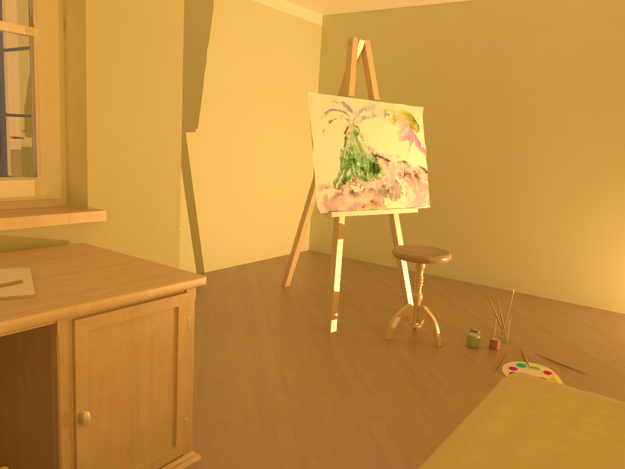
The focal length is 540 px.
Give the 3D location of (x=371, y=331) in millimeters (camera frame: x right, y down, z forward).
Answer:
(370, 608, 3403)

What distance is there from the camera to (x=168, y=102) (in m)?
2.33

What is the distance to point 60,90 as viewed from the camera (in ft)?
6.86

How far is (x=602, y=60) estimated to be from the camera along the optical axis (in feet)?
13.3

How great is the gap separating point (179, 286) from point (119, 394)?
0.34 meters

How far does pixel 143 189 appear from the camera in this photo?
2.29 metres

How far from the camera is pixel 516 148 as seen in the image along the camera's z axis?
4464mm

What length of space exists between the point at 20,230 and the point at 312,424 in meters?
1.34

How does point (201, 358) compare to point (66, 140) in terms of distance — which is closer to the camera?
point (66, 140)

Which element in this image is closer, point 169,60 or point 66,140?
point 66,140

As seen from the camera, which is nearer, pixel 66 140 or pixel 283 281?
pixel 66 140

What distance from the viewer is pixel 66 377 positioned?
1365mm

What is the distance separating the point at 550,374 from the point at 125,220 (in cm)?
228

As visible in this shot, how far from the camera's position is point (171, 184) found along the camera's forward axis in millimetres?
2408

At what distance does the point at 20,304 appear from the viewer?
131 cm

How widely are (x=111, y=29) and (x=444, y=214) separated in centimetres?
349

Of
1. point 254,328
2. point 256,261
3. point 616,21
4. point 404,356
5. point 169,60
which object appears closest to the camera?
point 169,60

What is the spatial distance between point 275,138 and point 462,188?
1.77 meters

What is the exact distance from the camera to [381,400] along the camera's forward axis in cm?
249

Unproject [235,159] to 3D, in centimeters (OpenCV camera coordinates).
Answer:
(-67, -66, 470)

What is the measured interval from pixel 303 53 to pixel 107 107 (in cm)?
347

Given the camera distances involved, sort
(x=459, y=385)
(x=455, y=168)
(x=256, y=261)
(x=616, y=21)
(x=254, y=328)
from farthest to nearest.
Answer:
(x=256, y=261)
(x=455, y=168)
(x=616, y=21)
(x=254, y=328)
(x=459, y=385)

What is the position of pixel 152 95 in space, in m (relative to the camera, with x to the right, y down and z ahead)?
(-0.67, -0.58, 2.26)
